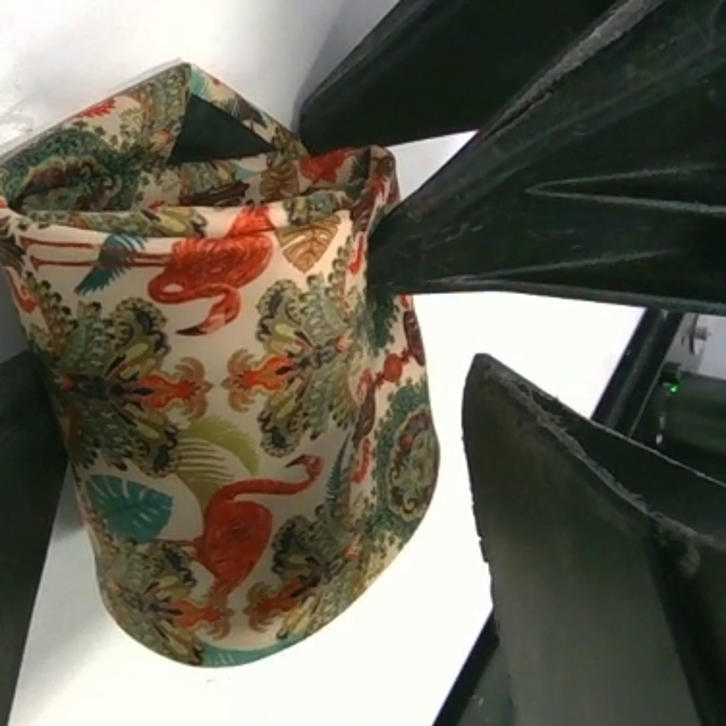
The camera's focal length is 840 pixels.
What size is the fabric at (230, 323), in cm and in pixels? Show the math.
Real size ≈ 10.2 cm
Edge pixels: (154, 77), (323, 625)
Size in pixels = √((323 − 154)² + (625 − 77)²) = 573 px
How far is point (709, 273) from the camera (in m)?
0.164
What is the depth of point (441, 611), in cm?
30.5
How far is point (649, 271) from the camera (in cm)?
16.6
